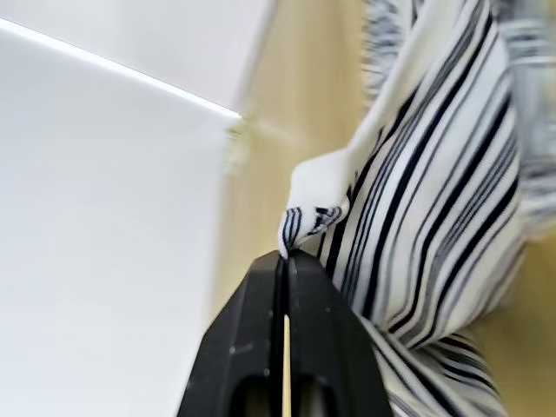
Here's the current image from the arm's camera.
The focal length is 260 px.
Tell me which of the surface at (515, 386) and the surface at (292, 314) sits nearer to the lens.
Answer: surface at (292, 314)
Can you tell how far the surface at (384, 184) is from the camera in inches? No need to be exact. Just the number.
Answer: 4
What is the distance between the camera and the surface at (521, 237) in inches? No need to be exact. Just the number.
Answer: 4
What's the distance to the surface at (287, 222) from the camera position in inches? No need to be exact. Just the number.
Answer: 4
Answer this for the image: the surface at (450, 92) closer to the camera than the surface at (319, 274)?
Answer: no
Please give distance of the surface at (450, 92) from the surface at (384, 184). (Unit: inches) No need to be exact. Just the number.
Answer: 2
